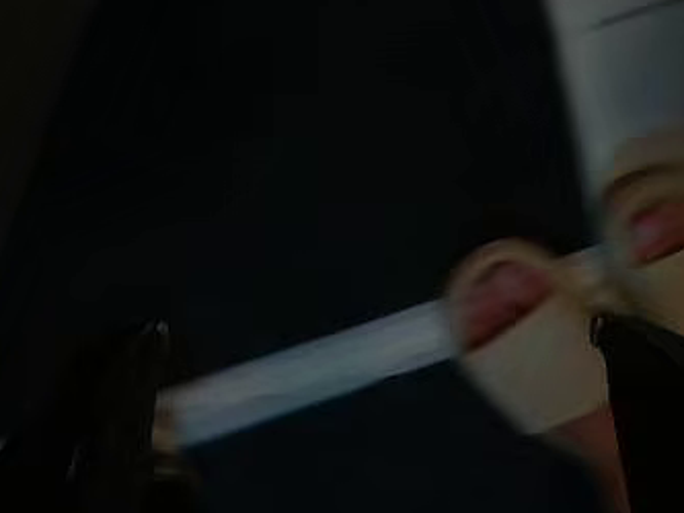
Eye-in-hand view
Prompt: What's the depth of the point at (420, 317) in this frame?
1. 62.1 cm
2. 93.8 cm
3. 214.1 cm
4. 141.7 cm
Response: 1. 62.1 cm

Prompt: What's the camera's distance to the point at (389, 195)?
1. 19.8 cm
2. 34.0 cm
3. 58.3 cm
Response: 3. 58.3 cm

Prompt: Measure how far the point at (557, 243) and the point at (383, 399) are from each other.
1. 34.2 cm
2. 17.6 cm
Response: 2. 17.6 cm

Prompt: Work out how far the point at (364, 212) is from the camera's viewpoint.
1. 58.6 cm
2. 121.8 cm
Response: 1. 58.6 cm

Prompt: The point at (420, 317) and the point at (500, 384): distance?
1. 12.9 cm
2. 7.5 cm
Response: 2. 7.5 cm

